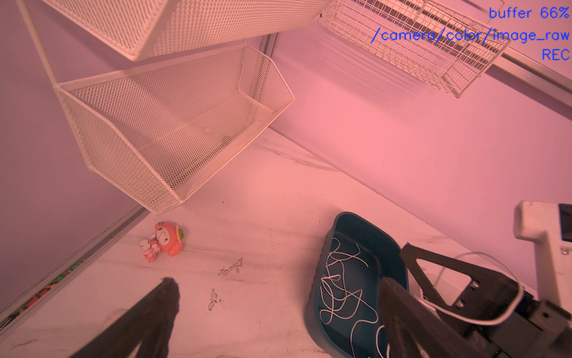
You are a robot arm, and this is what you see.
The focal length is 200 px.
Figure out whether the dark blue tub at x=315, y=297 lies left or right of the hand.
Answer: right
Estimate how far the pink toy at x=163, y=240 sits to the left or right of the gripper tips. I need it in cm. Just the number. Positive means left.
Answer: 17.6
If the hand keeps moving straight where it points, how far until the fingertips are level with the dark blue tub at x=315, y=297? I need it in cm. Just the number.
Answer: 13.0
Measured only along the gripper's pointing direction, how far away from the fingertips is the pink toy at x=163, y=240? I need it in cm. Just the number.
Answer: 17.5
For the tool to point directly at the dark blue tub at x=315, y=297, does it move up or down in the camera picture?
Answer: down
